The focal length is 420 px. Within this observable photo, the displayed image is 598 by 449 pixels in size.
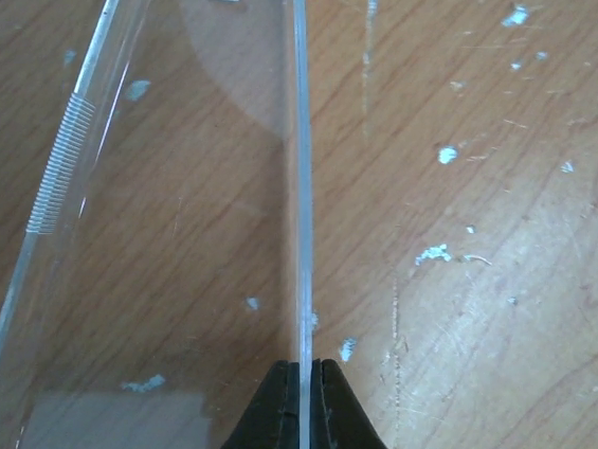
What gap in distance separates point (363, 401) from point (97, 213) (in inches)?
3.29

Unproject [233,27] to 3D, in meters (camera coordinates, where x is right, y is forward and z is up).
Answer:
(-0.016, 0.104, 0.049)

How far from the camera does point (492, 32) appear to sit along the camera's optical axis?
0.359 ft

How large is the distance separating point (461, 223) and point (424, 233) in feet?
0.034

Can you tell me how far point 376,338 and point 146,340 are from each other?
5.9 centimetres

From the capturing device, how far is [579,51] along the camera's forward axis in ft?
0.365

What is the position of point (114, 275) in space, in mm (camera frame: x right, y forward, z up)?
(-46, 103, -13)

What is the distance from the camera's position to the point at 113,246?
103 millimetres

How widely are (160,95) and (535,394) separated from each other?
12.7 cm

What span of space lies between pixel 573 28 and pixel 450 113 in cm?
4.1

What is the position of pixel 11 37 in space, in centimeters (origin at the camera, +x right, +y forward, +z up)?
(-7.0, 10.1, 4.5)

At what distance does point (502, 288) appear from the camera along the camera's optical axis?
11.0cm

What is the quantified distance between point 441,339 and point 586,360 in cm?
4.2

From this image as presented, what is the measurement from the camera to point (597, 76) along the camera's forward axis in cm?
11.2

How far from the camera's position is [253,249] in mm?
105

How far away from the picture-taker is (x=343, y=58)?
4.20 inches

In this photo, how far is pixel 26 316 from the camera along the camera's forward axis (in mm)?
101

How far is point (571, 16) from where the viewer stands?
4.37 inches
